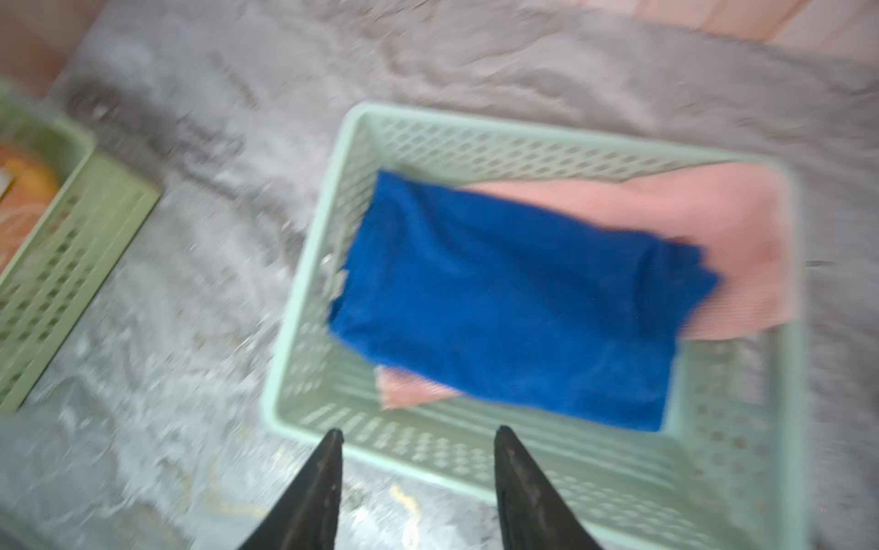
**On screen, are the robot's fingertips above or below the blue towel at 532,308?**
Below

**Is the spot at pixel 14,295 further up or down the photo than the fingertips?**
Up

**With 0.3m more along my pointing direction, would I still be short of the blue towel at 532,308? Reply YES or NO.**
NO

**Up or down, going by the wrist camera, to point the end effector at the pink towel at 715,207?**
Up

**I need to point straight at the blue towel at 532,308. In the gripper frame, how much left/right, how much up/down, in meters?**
Right 0.098m; down 0.056m

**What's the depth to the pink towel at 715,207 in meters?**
Approximately 0.227m

